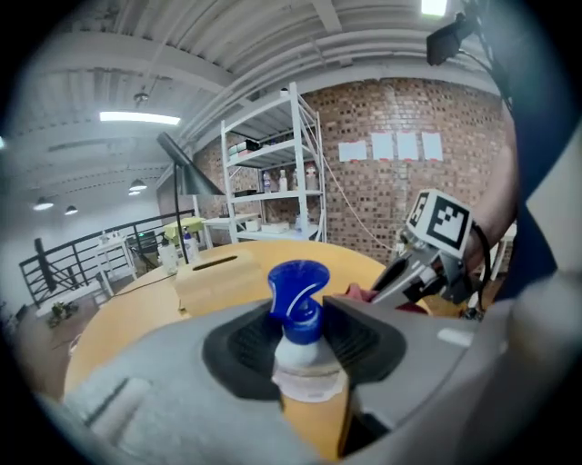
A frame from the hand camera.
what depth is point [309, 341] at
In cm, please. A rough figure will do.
8 cm
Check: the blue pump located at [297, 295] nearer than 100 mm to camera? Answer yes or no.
yes
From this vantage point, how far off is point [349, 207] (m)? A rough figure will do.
1.46 m
